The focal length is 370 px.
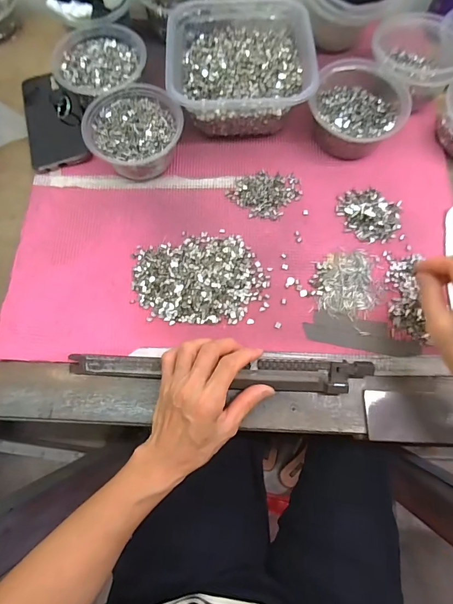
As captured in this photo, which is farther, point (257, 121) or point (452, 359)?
point (257, 121)

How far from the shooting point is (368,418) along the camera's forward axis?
38.0 cm

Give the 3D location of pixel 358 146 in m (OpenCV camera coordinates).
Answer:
(0.158, -0.186, 0.444)

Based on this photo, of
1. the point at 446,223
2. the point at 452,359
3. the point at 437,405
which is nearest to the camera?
the point at 452,359

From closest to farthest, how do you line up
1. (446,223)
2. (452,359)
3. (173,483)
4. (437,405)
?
(452,359)
(173,483)
(437,405)
(446,223)

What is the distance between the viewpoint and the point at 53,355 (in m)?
0.403

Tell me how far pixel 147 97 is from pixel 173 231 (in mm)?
168

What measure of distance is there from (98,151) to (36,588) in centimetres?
42.6

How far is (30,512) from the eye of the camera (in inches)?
24.16

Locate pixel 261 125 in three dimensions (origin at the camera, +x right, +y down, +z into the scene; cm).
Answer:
(4.4, -22.0, 46.2)

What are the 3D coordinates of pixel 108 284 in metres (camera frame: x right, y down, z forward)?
(-0.136, -0.020, 0.428)

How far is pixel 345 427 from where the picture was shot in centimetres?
38.4

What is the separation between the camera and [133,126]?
439 millimetres

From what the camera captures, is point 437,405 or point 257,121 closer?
point 437,405

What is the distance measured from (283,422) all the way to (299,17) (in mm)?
485

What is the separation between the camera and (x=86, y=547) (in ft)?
1.067

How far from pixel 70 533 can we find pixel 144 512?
2.65 inches

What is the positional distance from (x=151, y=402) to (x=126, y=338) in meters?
0.075

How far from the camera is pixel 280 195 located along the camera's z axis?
1.497ft

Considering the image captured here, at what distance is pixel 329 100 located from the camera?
0.470 metres

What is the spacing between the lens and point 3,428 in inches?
40.35

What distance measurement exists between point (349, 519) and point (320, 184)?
43.2 centimetres

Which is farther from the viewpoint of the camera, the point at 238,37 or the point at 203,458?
the point at 238,37
